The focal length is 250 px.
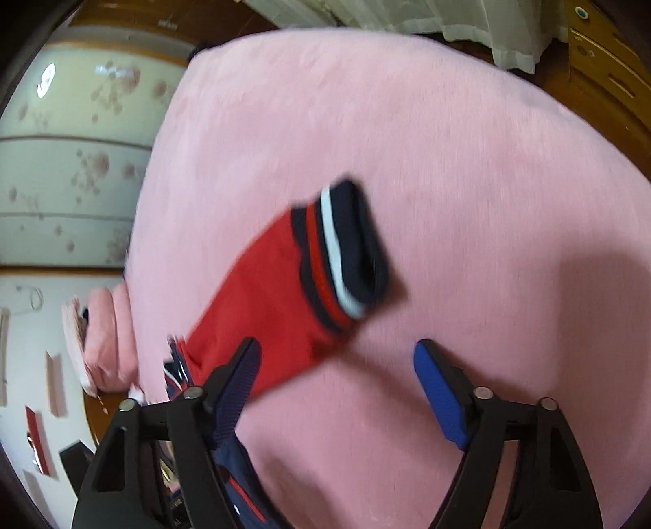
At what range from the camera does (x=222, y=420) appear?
0.066 meters

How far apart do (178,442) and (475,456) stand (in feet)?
0.264

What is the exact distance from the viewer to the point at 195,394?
0.226 ft

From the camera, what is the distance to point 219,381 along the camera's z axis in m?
0.079

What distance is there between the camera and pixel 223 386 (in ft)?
0.250

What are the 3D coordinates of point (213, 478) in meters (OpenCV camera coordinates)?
(-0.028, 0.047, 0.040)

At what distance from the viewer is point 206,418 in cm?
6.2

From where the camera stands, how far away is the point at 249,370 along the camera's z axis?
0.100 m

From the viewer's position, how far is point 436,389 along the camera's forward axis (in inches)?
3.38

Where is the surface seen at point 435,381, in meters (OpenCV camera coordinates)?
(0.041, 0.041, 0.087)

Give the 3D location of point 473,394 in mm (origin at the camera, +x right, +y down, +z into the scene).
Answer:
(49, 41, 72)

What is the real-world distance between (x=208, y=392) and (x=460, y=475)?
8.1 centimetres

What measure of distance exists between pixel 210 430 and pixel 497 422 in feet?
0.290

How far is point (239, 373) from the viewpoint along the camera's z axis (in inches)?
3.49

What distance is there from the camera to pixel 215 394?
0.233 ft

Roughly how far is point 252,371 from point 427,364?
76mm
